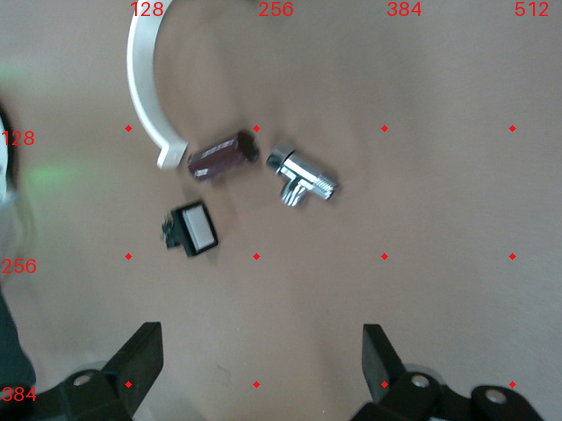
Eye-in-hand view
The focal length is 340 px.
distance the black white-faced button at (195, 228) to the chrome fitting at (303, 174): 12.8 centimetres
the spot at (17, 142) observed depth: 47.5 centimetres
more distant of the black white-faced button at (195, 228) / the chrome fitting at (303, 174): The black white-faced button
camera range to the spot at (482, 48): 21.2 centimetres
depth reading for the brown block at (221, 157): 29.0 centimetres
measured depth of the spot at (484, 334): 25.6 centimetres
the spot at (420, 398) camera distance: 9.6 centimetres
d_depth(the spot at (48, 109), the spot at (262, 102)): 13.4 centimetres
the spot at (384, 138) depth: 25.2 centimetres
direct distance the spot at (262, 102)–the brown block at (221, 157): 5.8 centimetres
